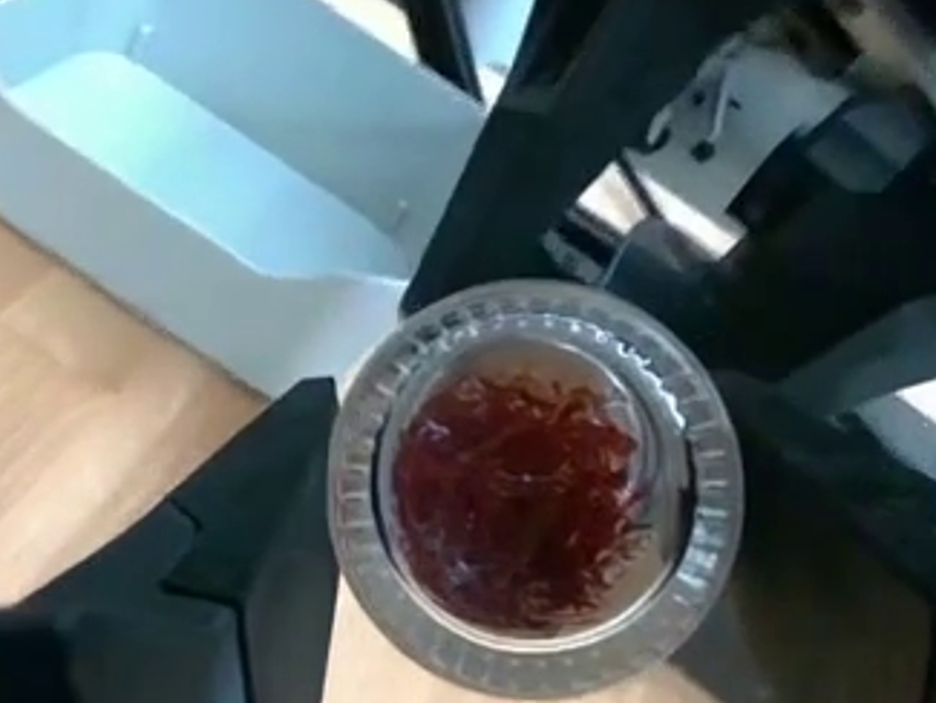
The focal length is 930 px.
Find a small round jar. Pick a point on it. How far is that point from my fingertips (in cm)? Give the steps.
Where the fingertips would meet: pixel (514, 414), depth: about 10.9 cm
Small round jar: pixel (531, 439), depth: about 8.5 cm
Forward = object depth - fingertip depth = 8.5 - 10.9 = -2.4 cm
Right of the fingertips: about -0.1 cm
Down from the fingertips: about -0.2 cm
Distance = sqrt(forward^2 + right^2 + down^2) = sqrt((-2.4)^2 + (-0.1)^2 + (-0.2)^2) = 2.4 cm
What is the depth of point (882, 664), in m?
0.06
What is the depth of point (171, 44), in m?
0.42
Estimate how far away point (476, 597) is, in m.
0.09
